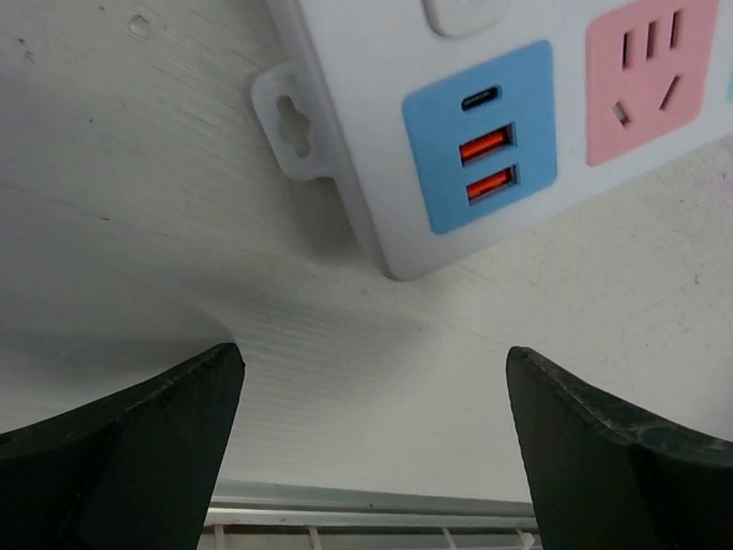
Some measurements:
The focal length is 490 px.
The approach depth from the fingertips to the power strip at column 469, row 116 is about 0.4 inches.
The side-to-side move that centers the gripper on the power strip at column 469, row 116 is 0.9 inches to the right.
